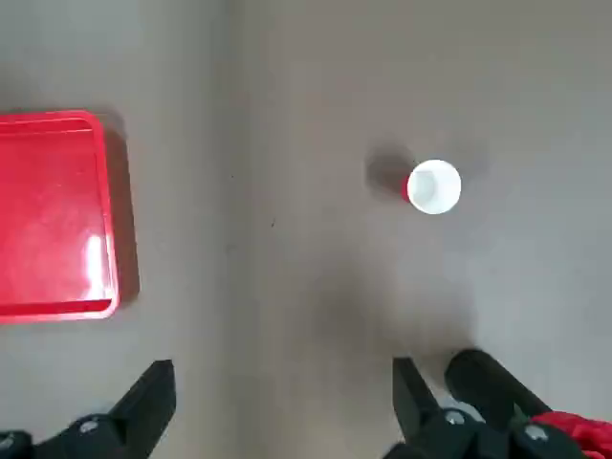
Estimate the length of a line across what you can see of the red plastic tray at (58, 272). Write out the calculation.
Actual span ≈ 32.9 cm
Edges: (52, 113), (60, 320)
Span in pixels = √((60 - 52)² + (320 - 113)²) = 207 px
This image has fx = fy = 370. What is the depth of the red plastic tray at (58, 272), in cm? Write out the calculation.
Depth = focal length · actual span / span in pixels = 370 · 32.9 / 207 = 58.8 cm
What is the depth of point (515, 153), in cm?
59.1
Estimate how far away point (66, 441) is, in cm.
9.3
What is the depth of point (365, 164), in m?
0.60
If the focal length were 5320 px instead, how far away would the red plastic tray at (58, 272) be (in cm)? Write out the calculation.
Depth = focal length · actual span / span in pixels = 5320 · 32.9 / 207 = 845.5 cm
